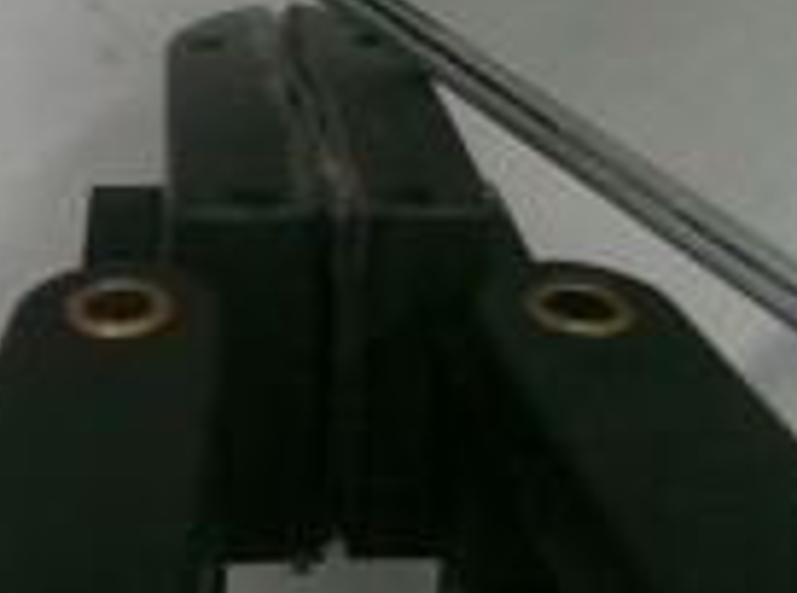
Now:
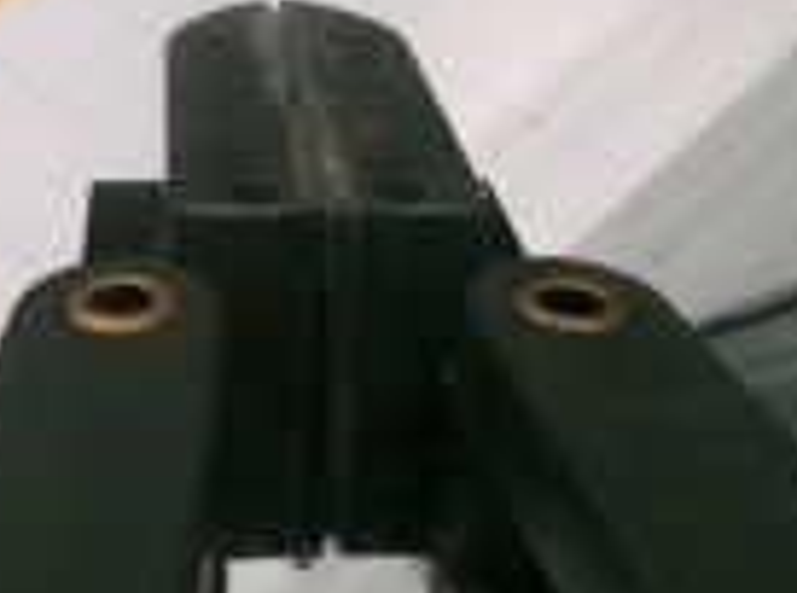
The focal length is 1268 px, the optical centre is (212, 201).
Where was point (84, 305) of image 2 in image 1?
on the gripper
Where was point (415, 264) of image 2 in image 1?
on the gripper
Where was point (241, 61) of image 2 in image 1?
on the gripper
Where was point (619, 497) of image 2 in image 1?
on the gripper
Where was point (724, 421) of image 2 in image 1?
on the gripper
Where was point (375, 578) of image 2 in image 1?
hidden
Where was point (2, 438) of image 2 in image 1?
on the gripper
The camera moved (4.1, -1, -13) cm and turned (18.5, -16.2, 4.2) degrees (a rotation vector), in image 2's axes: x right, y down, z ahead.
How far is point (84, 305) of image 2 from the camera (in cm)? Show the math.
In image 1: it moves with the camera, so can't triangulate
Depth ~ 8.2 cm
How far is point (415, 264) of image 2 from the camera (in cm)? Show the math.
In image 1: it moves with the camera, so can't triangulate
Depth ~ 9.1 cm
